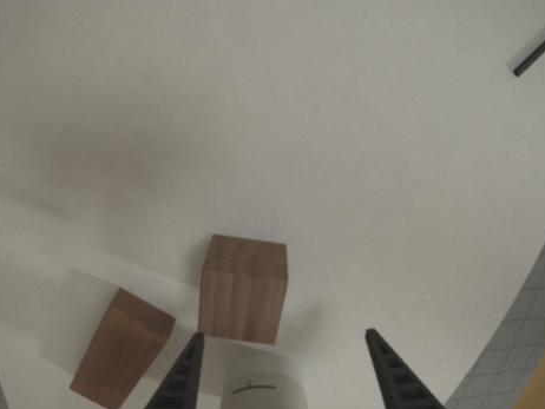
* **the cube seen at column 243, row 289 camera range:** 15 centimeters.
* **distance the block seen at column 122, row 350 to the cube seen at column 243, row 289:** 9 centimeters.
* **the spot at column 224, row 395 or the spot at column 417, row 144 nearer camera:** The spot at column 417, row 144.
